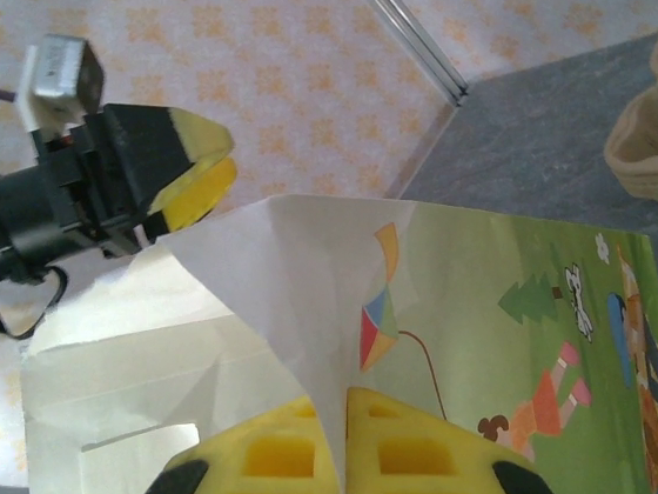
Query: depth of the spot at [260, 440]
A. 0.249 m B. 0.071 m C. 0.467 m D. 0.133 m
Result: B. 0.071 m
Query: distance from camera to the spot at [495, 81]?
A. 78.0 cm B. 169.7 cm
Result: A. 78.0 cm
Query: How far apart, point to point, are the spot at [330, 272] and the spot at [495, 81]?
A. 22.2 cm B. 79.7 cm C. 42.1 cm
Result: B. 79.7 cm
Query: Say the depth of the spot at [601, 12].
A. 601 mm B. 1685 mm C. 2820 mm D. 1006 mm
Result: A. 601 mm
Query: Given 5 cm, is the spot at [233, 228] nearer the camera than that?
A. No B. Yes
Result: A. No
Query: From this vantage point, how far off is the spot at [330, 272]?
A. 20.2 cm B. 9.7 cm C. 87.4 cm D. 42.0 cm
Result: B. 9.7 cm
